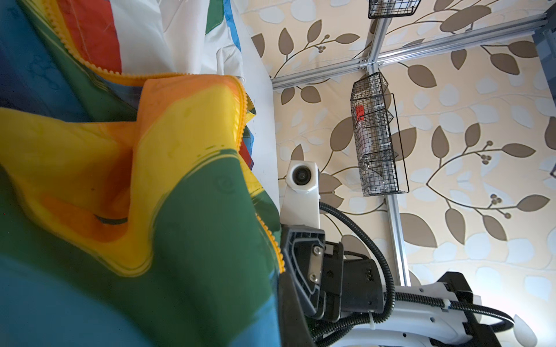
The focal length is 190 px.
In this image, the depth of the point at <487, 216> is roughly 63.4 cm.
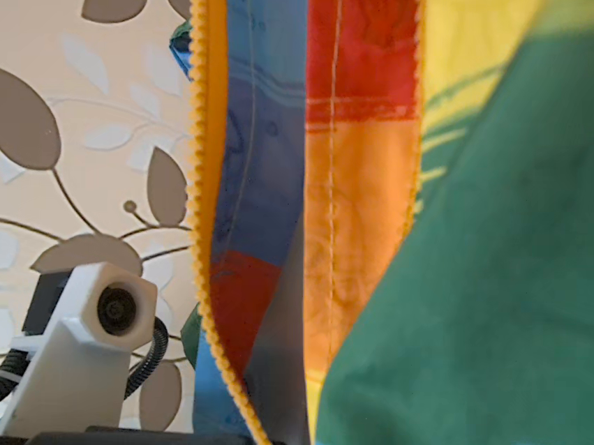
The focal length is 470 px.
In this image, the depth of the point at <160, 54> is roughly 76.7 cm.
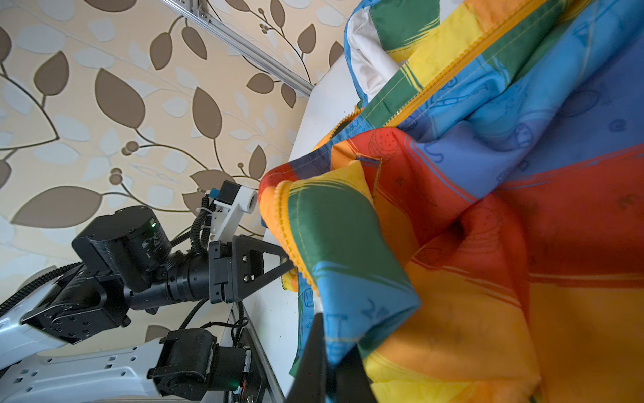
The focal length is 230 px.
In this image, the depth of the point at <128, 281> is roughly 25.4 cm.
